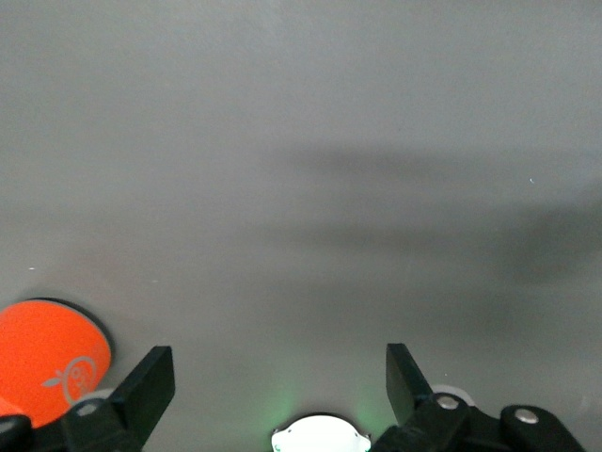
> Please tell me the depth of pixel (366, 84) as seen from the camera. Measure in cm. No need to be exact. Use a full sentence.
Pixel (366, 84) lies at roughly 43 cm from the camera.
> Tell me whether pixel (221, 111) is closer to the camera than pixel (528, 299).
yes
> How much is the distance from pixel (21, 228) to pixel (528, 299)? Measure in cm. No need to be exact. Use a full sentence.
A string stretched from pixel (21, 228) to pixel (528, 299) would measure 75 cm.
